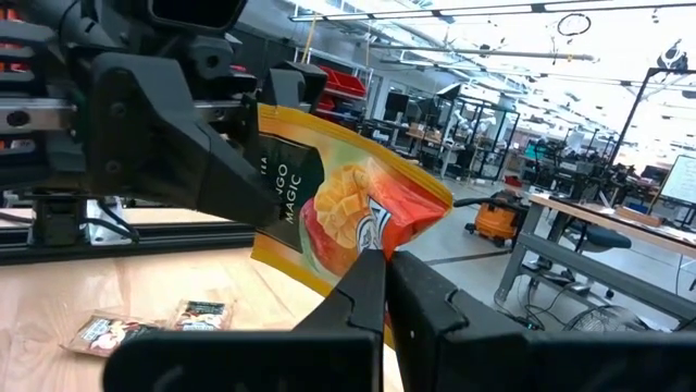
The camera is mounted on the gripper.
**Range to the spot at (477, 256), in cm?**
331.9

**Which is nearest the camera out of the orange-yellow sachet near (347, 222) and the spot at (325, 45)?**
orange-yellow sachet near (347, 222)

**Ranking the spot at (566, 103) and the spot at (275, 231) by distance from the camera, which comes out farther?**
spot at (566, 103)

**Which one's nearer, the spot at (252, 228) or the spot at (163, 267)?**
spot at (163, 267)

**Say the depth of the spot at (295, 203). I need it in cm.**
13.6

